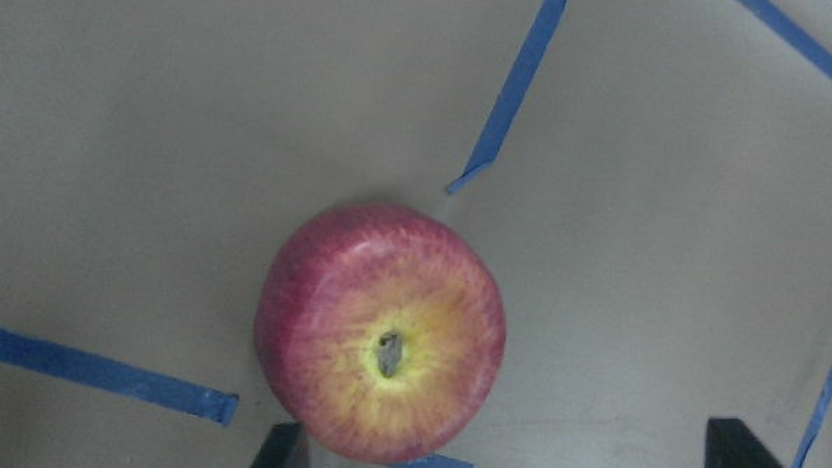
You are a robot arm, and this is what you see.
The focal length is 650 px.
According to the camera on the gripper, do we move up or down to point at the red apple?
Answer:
Up.
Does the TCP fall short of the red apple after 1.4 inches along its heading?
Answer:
Yes.
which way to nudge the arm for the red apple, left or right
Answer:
Left.
